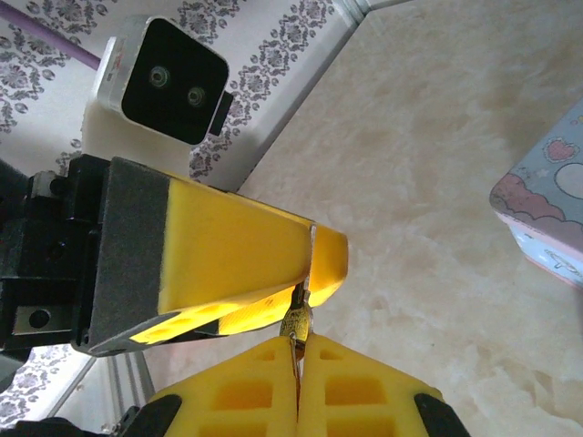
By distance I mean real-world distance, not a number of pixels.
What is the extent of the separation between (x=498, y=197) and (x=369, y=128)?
274 millimetres

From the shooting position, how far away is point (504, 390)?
0.757 feet

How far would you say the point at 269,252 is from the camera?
9.5 cm

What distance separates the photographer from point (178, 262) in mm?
89

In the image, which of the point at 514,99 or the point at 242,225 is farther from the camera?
the point at 514,99

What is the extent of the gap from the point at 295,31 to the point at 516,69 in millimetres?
419

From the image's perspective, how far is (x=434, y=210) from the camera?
0.339 metres

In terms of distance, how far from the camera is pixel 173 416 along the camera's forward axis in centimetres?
5.8

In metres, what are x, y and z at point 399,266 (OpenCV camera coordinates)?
(0.100, 0.041, 0.332)

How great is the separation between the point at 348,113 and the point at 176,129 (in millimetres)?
409

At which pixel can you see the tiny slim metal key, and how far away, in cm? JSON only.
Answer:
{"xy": [296, 323], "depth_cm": 9.5}

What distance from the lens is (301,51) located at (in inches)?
26.62

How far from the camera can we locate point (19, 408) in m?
0.613

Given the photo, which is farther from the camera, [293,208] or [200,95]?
[293,208]

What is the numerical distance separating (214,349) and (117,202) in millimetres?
377

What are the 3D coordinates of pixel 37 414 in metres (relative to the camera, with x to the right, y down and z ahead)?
(-0.453, 0.343, 0.633)

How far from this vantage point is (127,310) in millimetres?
95

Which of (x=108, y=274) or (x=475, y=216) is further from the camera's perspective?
(x=475, y=216)
